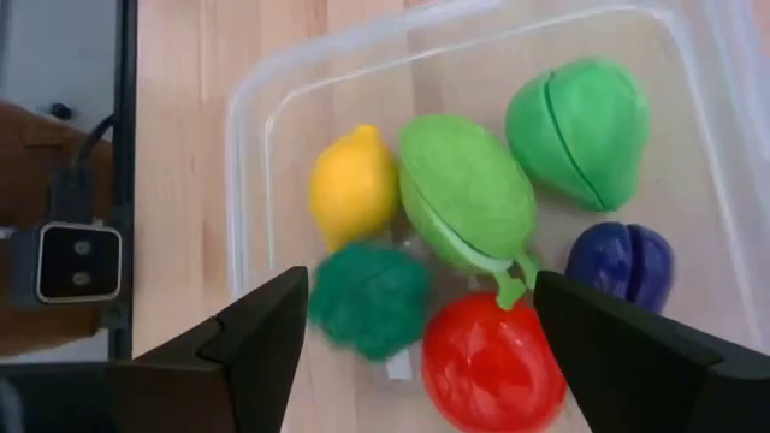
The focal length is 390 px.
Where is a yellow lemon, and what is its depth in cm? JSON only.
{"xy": [351, 184], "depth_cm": 16.0}
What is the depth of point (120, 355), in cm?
24.2
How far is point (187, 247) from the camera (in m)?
0.238
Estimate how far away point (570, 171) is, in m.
0.140
